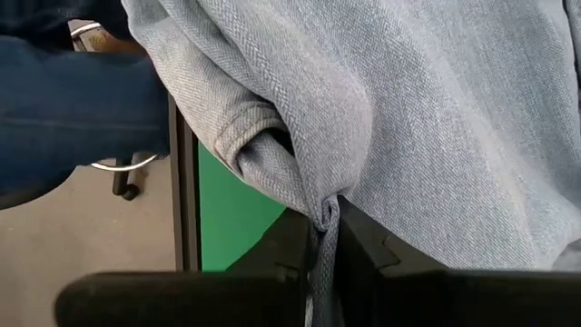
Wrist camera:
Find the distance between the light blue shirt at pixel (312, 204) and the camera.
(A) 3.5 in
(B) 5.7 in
A
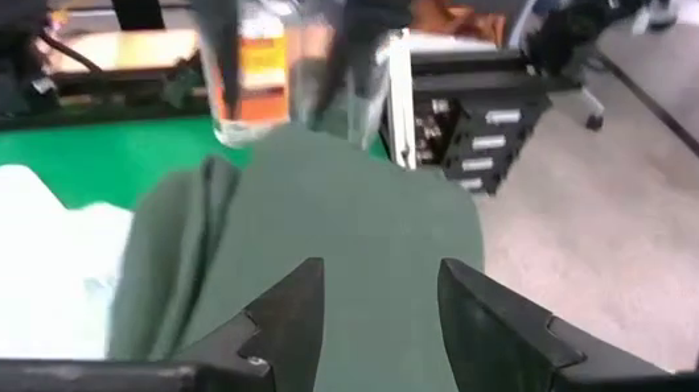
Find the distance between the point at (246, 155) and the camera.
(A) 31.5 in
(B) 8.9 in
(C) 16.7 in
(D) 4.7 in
C
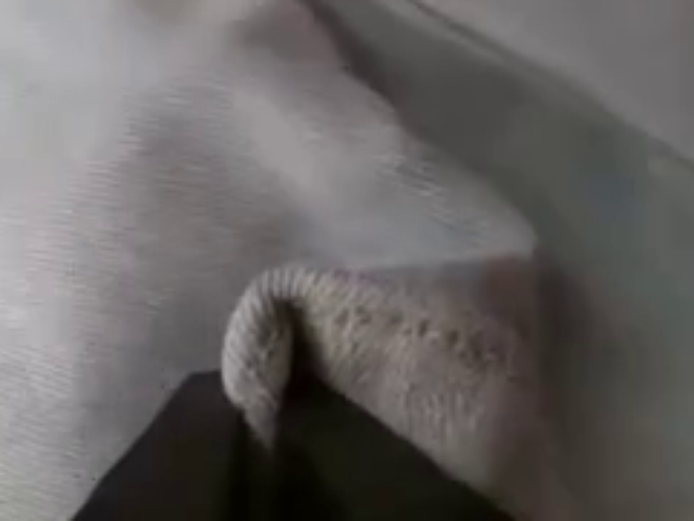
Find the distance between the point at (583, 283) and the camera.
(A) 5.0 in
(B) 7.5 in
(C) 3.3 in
A
